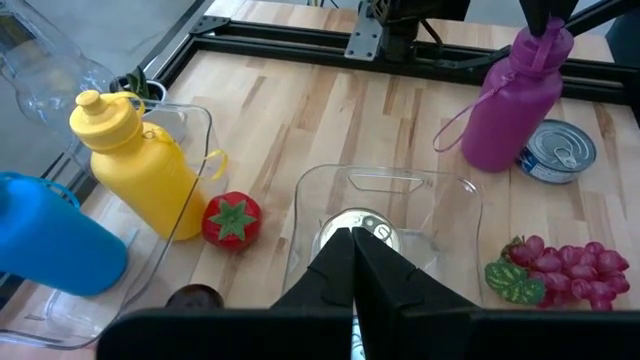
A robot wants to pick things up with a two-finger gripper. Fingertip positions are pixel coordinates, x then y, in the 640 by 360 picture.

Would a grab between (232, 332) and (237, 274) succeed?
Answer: No

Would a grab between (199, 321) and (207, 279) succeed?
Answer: Yes

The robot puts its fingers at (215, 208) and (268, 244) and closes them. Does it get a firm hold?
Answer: No

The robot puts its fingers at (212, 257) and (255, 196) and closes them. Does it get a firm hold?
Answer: Yes

